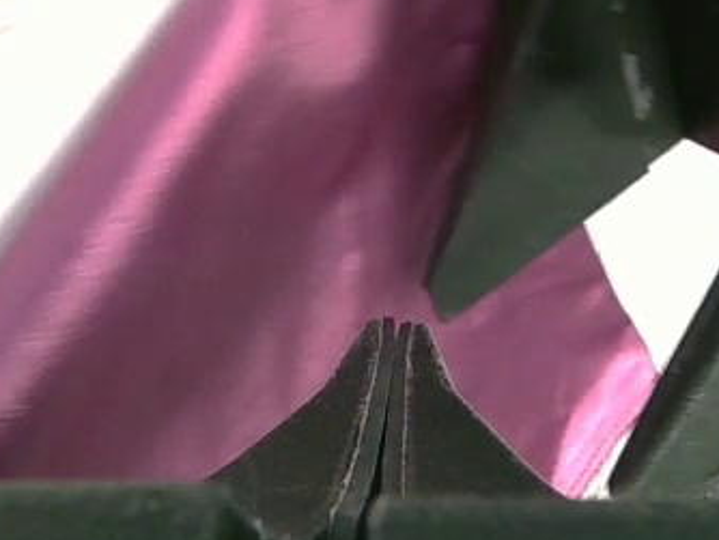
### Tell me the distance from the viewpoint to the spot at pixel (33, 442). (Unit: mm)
130mm

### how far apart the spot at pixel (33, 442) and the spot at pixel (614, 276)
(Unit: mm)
237mm

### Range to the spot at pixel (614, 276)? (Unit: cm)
31.6cm

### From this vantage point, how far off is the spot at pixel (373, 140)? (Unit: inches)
7.0in

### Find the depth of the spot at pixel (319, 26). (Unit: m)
0.160m

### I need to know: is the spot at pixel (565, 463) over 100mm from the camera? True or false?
true

